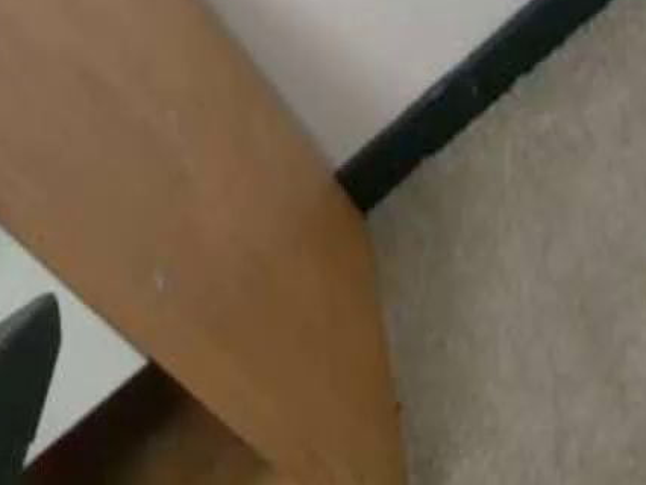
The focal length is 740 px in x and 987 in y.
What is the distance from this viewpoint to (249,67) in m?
0.70

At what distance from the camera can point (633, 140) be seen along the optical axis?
635mm

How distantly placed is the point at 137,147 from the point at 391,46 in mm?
327

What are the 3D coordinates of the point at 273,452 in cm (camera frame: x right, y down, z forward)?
(-3.2, 10.2, 48.3)

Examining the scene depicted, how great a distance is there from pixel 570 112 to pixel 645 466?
0.895 feet

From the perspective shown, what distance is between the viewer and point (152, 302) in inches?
16.67

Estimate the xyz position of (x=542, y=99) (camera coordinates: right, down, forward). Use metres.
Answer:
(0.212, -0.104, 0.718)

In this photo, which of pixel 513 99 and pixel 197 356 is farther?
pixel 513 99

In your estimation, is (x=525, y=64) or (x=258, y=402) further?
(x=525, y=64)

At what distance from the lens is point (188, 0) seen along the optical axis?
2.098ft

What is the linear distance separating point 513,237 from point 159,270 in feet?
1.15

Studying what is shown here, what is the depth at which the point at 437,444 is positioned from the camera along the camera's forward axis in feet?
2.04

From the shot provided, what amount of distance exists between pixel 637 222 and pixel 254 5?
362mm

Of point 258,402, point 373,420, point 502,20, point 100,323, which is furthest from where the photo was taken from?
point 502,20

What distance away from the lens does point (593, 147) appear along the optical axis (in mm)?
656

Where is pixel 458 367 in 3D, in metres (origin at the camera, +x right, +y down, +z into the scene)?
(0.117, 0.081, 0.645)

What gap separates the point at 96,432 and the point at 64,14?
0.46m

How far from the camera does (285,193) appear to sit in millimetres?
655

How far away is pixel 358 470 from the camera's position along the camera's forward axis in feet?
1.83

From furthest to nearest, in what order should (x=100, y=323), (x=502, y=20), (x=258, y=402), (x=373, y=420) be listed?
1. (x=502, y=20)
2. (x=373, y=420)
3. (x=258, y=402)
4. (x=100, y=323)

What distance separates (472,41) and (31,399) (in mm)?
669

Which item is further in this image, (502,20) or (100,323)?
(502,20)

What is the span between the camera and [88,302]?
1.295ft
